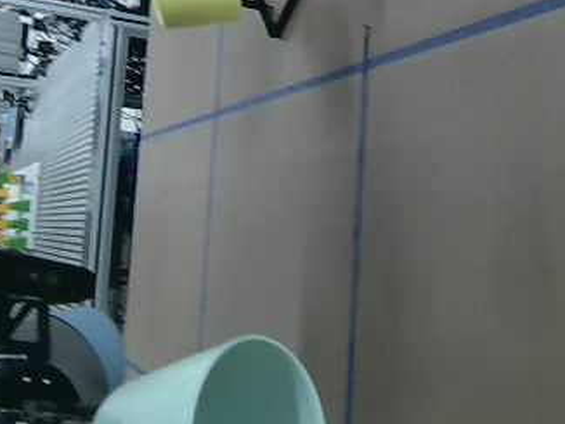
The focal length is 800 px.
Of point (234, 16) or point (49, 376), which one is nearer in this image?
point (49, 376)

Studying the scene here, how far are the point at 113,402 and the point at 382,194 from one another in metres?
0.333

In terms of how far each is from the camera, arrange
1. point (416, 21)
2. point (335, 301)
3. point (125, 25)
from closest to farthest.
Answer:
point (416, 21) < point (335, 301) < point (125, 25)

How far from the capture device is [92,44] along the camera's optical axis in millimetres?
2166

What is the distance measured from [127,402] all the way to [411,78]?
37.1 centimetres

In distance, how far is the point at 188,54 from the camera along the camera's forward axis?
49.07 inches

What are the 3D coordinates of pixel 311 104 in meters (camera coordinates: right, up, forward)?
(0.030, 0.114, 0.842)

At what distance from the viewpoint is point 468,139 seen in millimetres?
599

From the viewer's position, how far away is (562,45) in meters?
0.516

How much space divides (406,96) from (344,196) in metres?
0.130

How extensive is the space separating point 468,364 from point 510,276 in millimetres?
77

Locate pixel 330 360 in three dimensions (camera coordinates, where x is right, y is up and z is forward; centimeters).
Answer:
(4.5, -14.0, 77.3)

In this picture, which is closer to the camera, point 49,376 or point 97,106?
point 49,376

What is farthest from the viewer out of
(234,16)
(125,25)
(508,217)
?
(125,25)

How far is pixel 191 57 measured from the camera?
123.6 centimetres

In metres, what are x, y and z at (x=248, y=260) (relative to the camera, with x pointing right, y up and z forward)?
(-0.041, -0.058, 0.971)

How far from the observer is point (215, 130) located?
43.46 inches

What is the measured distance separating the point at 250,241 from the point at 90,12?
1301 mm

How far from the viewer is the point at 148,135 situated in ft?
4.681

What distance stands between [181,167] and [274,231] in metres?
0.375

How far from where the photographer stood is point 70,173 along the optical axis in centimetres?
228.2

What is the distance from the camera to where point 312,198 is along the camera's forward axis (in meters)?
0.829

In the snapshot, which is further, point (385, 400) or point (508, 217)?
point (385, 400)
